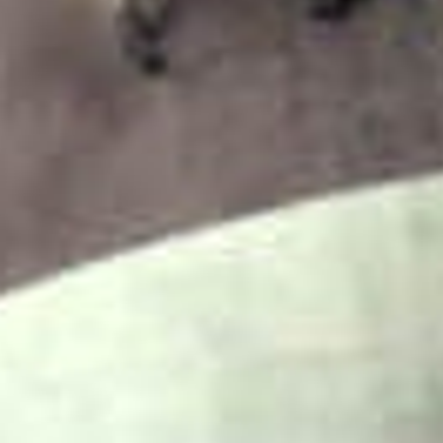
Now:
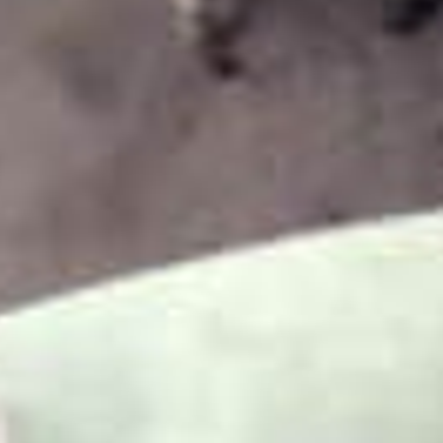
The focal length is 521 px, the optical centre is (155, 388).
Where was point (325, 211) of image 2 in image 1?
[255, 209]
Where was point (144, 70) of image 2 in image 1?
[75, 72]
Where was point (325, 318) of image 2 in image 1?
[134, 366]
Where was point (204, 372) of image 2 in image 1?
[27, 423]
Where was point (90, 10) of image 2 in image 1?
[24, 12]
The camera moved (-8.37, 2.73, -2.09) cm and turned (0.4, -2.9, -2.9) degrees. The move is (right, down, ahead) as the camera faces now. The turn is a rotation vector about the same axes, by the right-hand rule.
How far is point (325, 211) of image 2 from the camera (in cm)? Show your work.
Match in image 1: (255, 209)
Lens distortion: too large to triangulate
Estimated depth: about 102.0 cm
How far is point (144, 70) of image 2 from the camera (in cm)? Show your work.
Match in image 1: (75, 72)
Lens distortion: too large to triangulate
Estimated depth: about 139.9 cm
